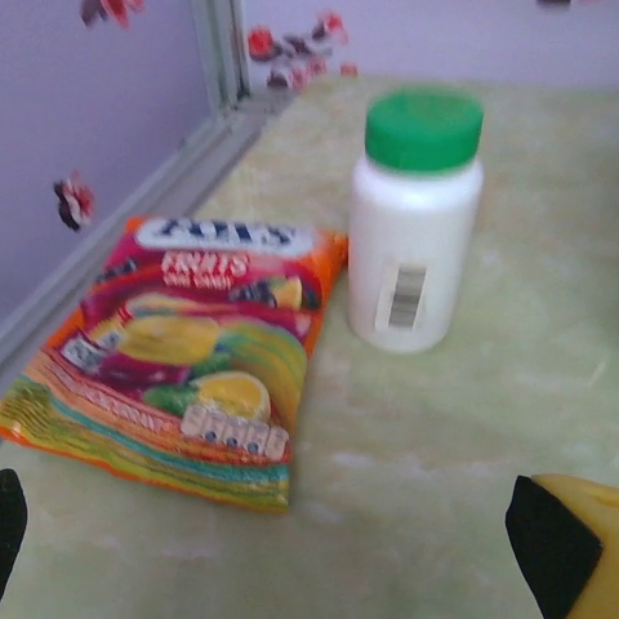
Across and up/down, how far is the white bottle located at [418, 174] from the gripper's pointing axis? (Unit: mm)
50 millimetres to the right and 28 millimetres up
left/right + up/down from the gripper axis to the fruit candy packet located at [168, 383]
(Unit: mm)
40 millimetres to the left and 50 millimetres down
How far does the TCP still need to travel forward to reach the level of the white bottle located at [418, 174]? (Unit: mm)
106 millimetres
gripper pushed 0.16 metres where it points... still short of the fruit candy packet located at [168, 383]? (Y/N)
N
